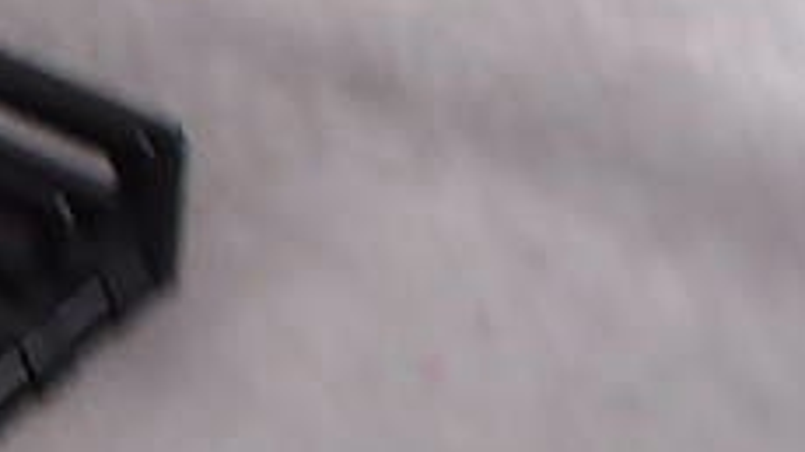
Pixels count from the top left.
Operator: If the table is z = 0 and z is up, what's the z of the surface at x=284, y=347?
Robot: Its height is 0.0 centimetres.
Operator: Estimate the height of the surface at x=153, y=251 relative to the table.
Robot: Its height is 2.4 centimetres.
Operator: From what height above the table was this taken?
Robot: It's 42.7 centimetres up.
